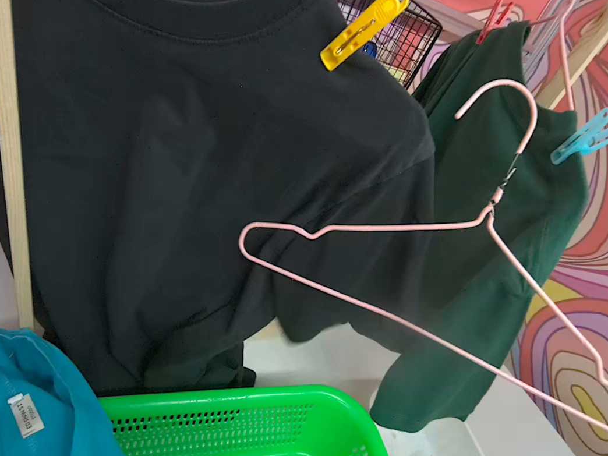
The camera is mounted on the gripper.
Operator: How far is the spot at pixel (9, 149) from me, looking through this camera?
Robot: approx. 0.260 metres
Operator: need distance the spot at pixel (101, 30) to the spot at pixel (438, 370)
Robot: approx. 0.416 metres
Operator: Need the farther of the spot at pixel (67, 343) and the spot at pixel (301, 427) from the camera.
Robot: the spot at pixel (301, 427)
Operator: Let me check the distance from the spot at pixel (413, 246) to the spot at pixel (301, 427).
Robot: approx. 0.266 metres
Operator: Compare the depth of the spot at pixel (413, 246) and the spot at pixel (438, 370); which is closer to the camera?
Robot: the spot at pixel (413, 246)
